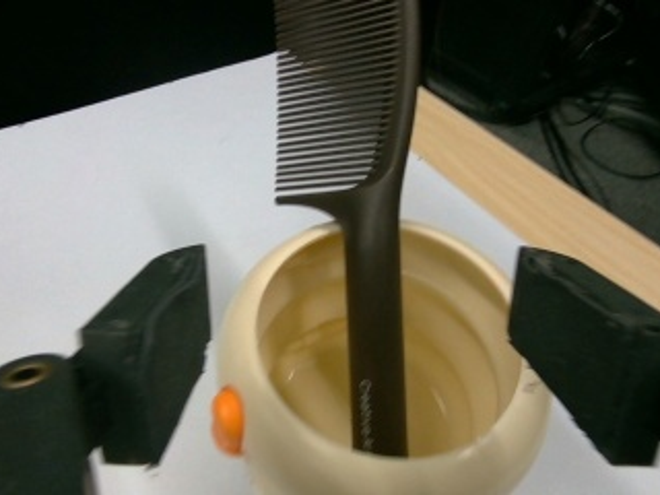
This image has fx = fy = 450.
The distance from the camera to the comb seen at (372, 207) is fourteen centimetres.
Along the camera's viewing axis, pixel (496, 184) is thirty-six centimetres out.
The z-distance from the camera to pixel (234, 139) is thirty-five centimetres.
Between pixel (504, 415) and pixel (413, 318), the more distant from the lens is pixel (413, 318).
Pixel (56, 351) is at a depth of twenty-three centimetres.
The image puts pixel (339, 77) at a depth of fourteen centimetres.
Measured from the camera, pixel (244, 91) is forty centimetres away.
